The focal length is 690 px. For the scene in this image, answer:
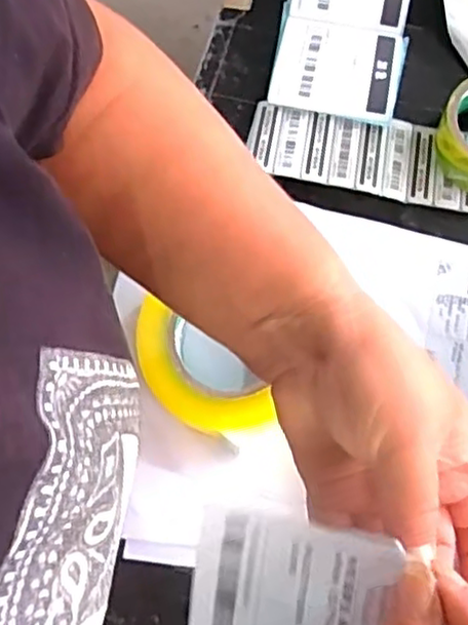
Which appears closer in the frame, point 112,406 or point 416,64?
point 112,406

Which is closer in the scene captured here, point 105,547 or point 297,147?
point 105,547

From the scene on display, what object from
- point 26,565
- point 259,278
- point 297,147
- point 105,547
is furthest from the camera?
point 297,147

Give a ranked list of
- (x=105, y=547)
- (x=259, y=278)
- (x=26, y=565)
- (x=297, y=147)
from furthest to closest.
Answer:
(x=297, y=147)
(x=259, y=278)
(x=105, y=547)
(x=26, y=565)

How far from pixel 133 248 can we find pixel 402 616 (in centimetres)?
18.9

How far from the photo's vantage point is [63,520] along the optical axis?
0.237 meters

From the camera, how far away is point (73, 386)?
244mm

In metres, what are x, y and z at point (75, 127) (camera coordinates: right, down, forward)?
(-0.072, -0.085, 0.313)

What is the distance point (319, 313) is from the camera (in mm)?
296

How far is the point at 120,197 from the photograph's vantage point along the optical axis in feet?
1.033

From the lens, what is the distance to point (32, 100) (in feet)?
0.921

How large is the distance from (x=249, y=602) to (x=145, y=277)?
0.149 meters

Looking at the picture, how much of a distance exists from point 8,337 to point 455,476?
7.69 inches

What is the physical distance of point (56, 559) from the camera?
243mm

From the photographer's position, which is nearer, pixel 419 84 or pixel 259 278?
pixel 259 278

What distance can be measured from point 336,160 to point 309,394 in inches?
11.45

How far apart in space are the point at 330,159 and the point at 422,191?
7.7cm

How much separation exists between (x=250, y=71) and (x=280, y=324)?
34.1 centimetres

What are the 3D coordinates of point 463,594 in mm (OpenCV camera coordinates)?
(82, 99, 254)

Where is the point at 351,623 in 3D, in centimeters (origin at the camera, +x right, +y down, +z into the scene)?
(4.6, 11.9, 28.1)

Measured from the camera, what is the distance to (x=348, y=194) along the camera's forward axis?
1.745 ft

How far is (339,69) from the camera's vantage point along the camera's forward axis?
1.829ft

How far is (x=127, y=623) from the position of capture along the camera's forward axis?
18.33 inches
